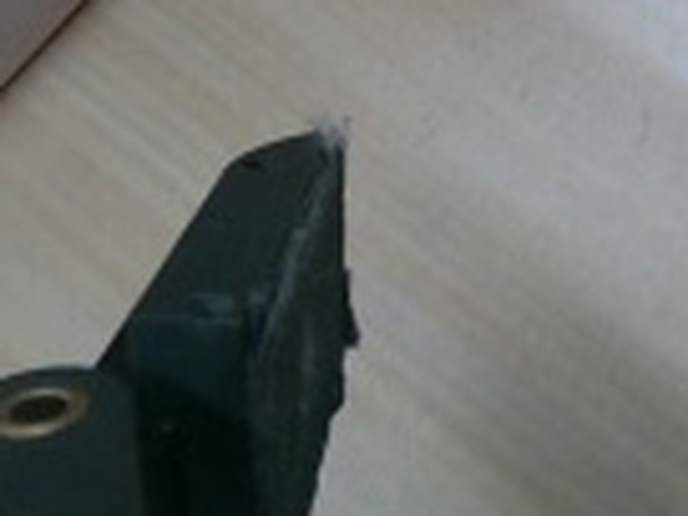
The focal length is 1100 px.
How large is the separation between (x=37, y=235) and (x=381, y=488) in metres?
0.058

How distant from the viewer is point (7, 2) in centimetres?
14.9

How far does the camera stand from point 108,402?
0.234 feet

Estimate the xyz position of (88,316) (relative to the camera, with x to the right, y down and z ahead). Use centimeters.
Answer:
(-3.2, 0.7, 15.0)

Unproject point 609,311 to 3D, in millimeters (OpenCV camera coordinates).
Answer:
(33, 7, 135)

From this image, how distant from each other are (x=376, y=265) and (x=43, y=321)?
4.4cm

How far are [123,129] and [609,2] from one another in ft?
0.228

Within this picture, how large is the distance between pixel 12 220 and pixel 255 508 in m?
0.093

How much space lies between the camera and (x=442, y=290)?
141mm

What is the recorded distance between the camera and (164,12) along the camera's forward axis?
0.161 meters

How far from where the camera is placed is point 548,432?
0.133m

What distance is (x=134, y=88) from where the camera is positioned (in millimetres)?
158

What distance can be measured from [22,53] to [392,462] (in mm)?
76

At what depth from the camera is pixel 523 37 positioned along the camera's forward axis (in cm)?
14.8

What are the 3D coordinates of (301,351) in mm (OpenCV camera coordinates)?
(-3, 7, 85)

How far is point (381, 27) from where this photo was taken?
0.153 m

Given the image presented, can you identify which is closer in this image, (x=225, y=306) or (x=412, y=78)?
(x=225, y=306)

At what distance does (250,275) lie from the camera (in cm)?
7.8
